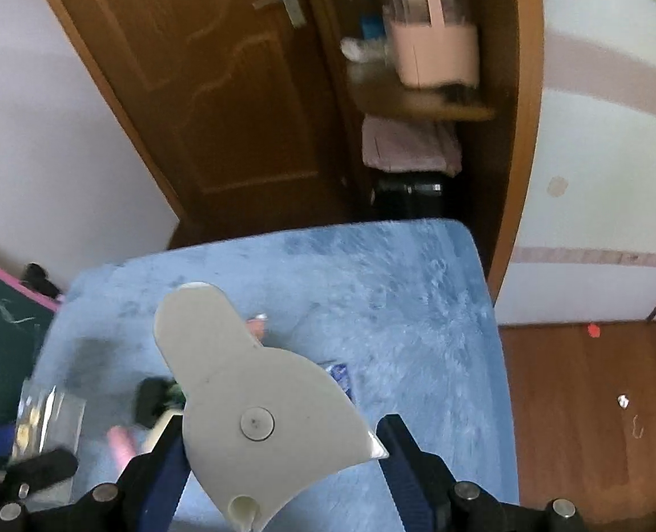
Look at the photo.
The point at (116, 158) has a depth from the camera of 1153 millimetres.
The vector from the point at (566, 421) to the point at (207, 415) has a length of 1086 millimetres.
Between the point at (515, 200) and the point at (207, 415), the nearer to the camera turns out to be the point at (207, 415).
The camera is separated from the point at (566, 421) by 786 millimetres.
Looking through the camera, the point at (218, 354) is about 103 millimetres away.
